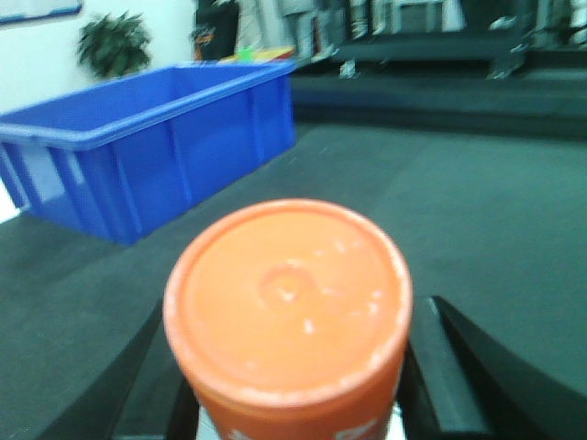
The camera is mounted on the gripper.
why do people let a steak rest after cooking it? resting helps the meat hold on to its juices when you cut it.
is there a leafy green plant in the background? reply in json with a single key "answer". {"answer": "yes"}
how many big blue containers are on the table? just one
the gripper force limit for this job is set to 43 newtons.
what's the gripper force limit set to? the gripper force limit is 43 newtons.
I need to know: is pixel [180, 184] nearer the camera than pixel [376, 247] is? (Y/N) N.
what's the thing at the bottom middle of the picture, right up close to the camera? it's a rounded orange object with a small dimple in the middle of its face, like a cap.
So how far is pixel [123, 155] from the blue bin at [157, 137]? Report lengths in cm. ~6.2 cm.
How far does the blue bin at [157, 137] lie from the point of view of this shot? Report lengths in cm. ~67.5 cm.
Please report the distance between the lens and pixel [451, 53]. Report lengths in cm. ~160.3 cm.
